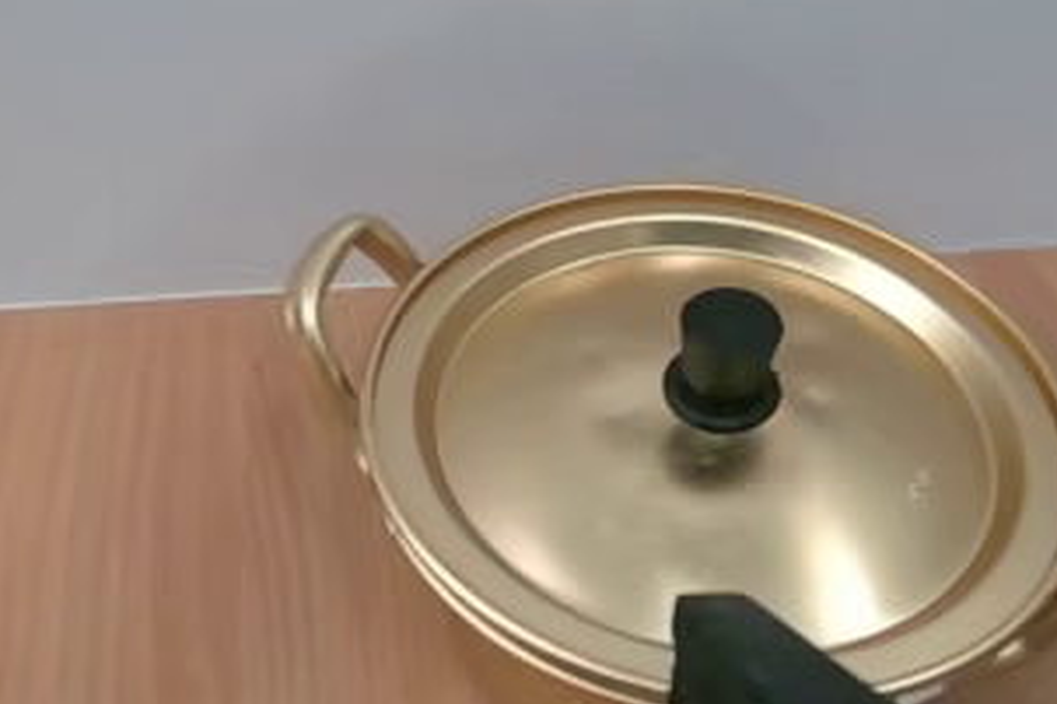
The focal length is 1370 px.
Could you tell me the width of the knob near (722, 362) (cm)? 2.3 centimeters
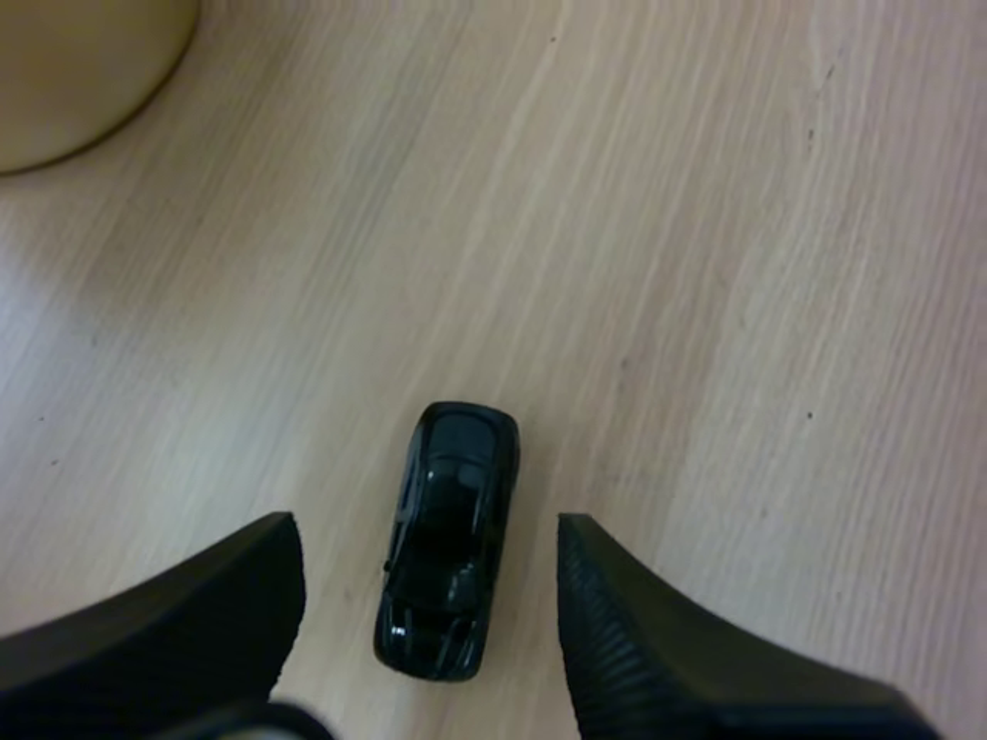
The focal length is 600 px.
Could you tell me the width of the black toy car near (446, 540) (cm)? 2.7 centimeters
